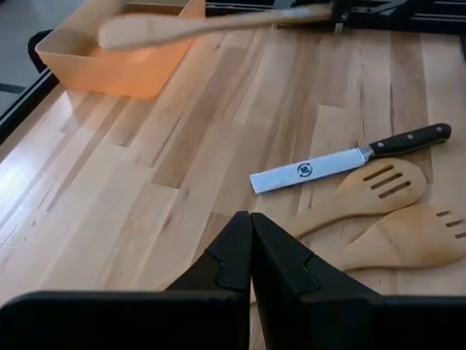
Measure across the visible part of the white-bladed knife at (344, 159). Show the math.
True span ≈ 23.5 cm
Edge pixels: (252, 185), (451, 130)
Apparent span = √((451 - 252)² + (185 - 130)²) = 206 px
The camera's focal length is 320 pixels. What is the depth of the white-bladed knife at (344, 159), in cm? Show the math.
Depth = focal length × true span / apparent span = 320 × 23.5 / 206 = 36.5 cm
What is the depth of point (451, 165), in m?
0.34
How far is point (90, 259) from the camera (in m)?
0.32
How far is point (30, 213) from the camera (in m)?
0.36
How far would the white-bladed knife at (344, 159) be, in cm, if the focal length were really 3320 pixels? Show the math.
Depth = focal length × true span / apparent span = 3320 × 23.5 / 206 = 378.7 cm
